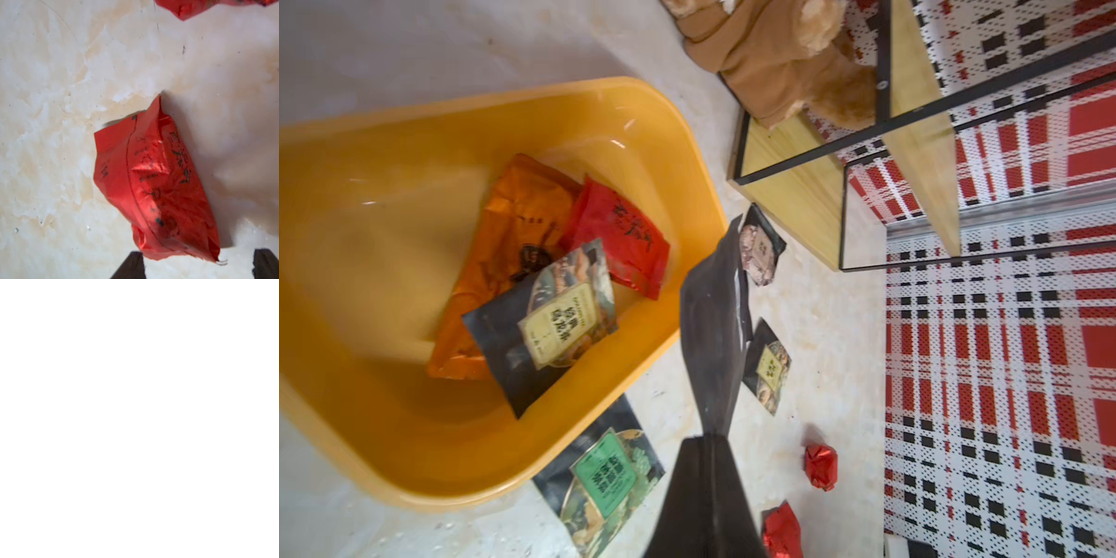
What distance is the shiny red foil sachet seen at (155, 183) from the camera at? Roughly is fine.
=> about 10 cm
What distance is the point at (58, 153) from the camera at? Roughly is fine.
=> about 19 cm
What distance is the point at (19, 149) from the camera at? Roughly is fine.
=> about 23 cm
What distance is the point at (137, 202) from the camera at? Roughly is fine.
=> about 10 cm
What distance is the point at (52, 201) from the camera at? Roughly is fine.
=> about 21 cm
